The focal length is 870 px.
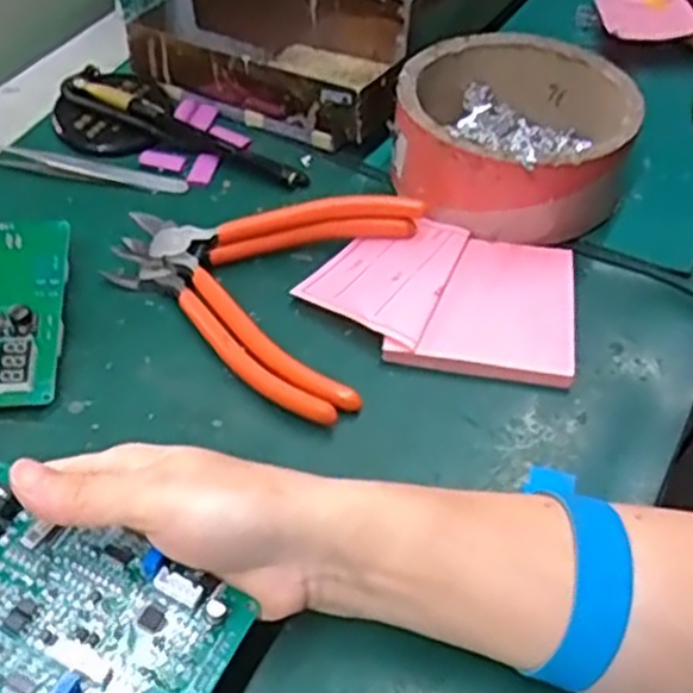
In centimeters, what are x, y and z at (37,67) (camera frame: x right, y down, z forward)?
(-19.9, -17.9, 57.1)

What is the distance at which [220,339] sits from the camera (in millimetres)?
394

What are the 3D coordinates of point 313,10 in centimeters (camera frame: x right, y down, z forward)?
(-1.9, -18.7, 50.2)

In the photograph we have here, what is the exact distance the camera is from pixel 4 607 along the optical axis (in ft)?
0.872

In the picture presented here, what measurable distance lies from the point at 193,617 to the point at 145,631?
0.051 feet

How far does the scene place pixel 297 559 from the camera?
27.2cm

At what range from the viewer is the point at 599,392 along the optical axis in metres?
0.388

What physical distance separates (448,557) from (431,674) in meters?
0.054

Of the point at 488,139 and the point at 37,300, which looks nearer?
the point at 37,300

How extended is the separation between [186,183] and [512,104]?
19.4 centimetres

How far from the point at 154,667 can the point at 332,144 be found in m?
0.318

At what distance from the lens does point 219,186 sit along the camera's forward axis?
48.2 cm

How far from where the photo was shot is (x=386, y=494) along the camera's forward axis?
28.1cm

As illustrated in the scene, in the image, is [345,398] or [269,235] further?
[269,235]

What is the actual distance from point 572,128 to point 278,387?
0.799ft

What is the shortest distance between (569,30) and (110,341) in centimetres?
39.0

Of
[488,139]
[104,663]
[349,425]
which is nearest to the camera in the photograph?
[104,663]

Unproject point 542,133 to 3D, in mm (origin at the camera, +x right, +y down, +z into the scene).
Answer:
(111, -120, 508)

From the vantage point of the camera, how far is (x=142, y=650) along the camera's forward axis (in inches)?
10.47

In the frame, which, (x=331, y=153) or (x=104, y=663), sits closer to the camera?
(x=104, y=663)

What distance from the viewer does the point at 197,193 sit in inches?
18.84

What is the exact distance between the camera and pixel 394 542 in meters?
0.275

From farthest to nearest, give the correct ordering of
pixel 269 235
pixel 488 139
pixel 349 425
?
pixel 488 139 → pixel 269 235 → pixel 349 425
